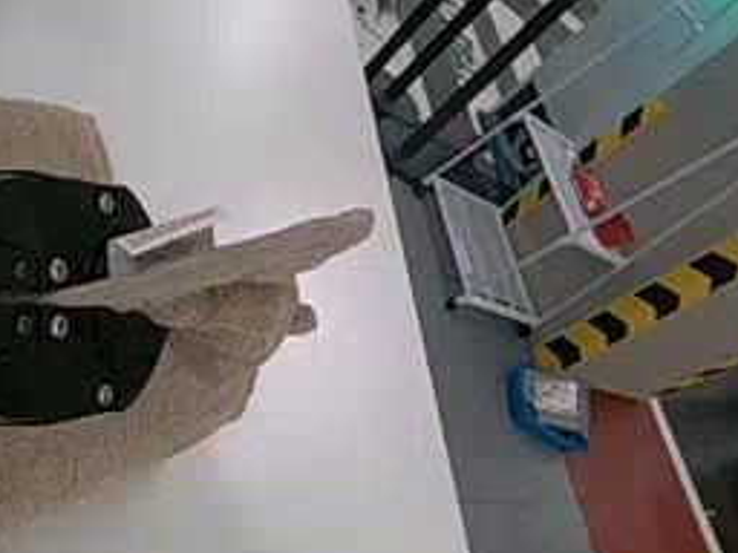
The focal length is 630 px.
[request] Of pixel <586, 73> and pixel <701, 110>, which is a longer way from the camera?
[reply] Pixel <586, 73>.
[request] Please identify which of pixel <425, 113> and pixel <508, 295> is nearest the camera.
[reply] Pixel <508, 295>.
[request] please estimate depth for pixel <494, 384>
In cm, please.
[reply] 204 centimetres.
[request] I'd like the distance from the camera to pixel <629, 269>. In cm, please.
[reply] 208 centimetres.
[request] camera to pixel <459, 372> distance pls
In cm, please.
[reply] 194 centimetres.
